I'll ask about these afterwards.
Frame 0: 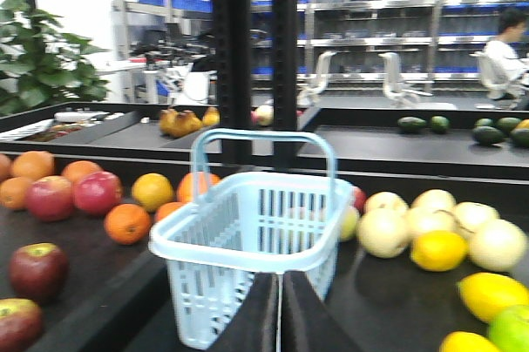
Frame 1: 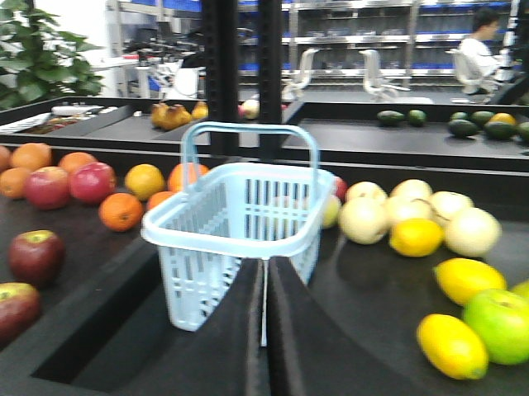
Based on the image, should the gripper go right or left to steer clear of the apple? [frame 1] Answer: left
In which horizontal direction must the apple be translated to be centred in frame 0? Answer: left
